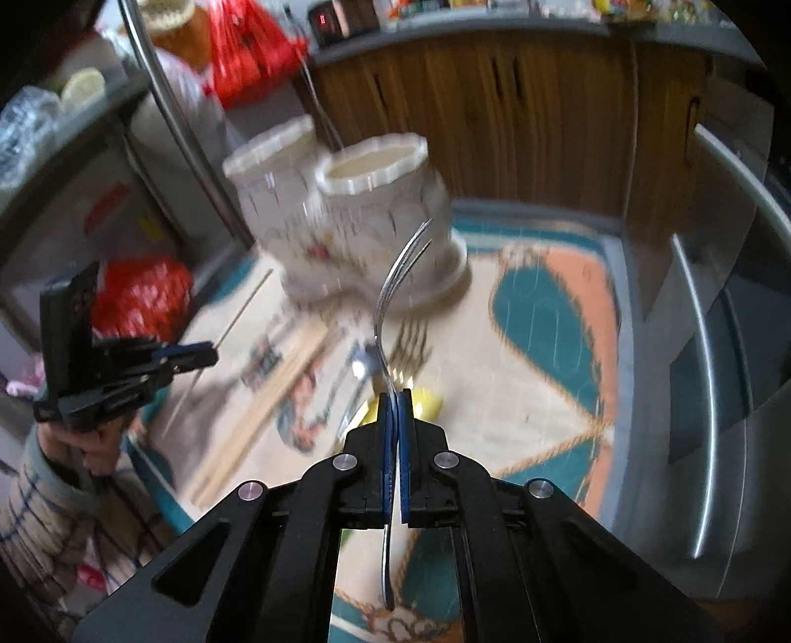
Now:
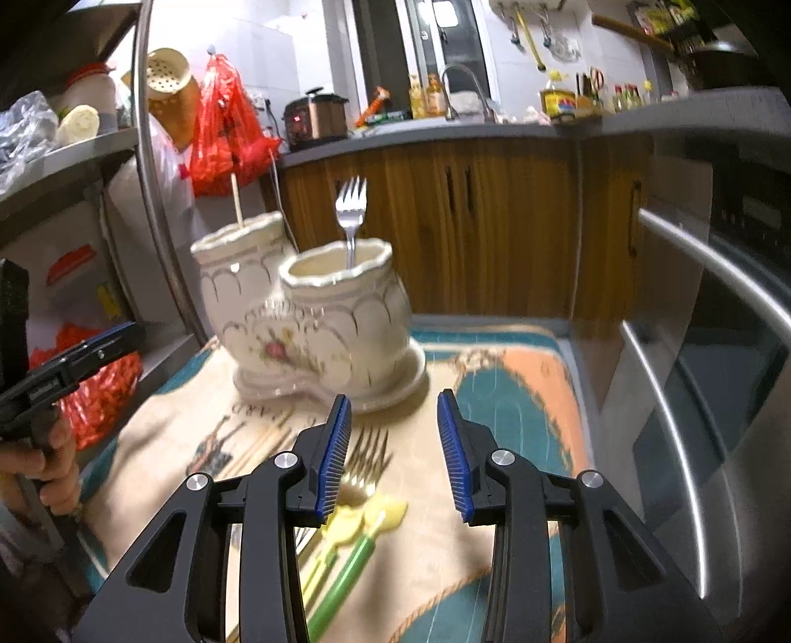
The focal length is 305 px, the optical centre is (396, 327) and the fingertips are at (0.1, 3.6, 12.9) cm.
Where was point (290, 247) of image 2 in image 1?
[325, 148]
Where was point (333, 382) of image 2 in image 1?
[376, 280]
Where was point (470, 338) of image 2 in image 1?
[515, 232]
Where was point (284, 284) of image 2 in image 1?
[320, 192]
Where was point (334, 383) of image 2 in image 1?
[377, 280]
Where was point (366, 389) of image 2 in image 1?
[408, 284]
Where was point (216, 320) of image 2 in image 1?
[258, 230]
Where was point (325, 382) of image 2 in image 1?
[368, 279]
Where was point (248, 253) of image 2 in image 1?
[283, 165]
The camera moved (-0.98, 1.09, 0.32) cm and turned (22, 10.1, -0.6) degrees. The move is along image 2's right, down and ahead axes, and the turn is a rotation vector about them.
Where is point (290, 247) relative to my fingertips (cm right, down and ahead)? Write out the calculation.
Same point in image 1: (325, 148)
Lens distortion: too large to triangulate
Depth by eye ~ 23.1 cm
Right of the camera ~ -8.5 cm
Down from the camera ~ -6.5 cm
From the fingertips = (right, down, depth) - fingertips = (-8.5, -6.5, 23.1) - (0.1, 3.6, 12.9) = (-8.6, -10.1, 10.2) cm
Between the fingers? no
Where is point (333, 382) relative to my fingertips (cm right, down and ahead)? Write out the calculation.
Same point in image 1: (376, 280)
Lens distortion: too large to triangulate
Depth by eye ~ 21.6 cm
Right of the camera ~ -4.6 cm
Down from the camera ~ 4.0 cm
From the fingertips = (right, down, depth) - fingertips = (-4.6, 4.0, 21.6) - (0.1, 3.6, 12.9) = (-4.7, 0.4, 8.7) cm
Between the fingers? no
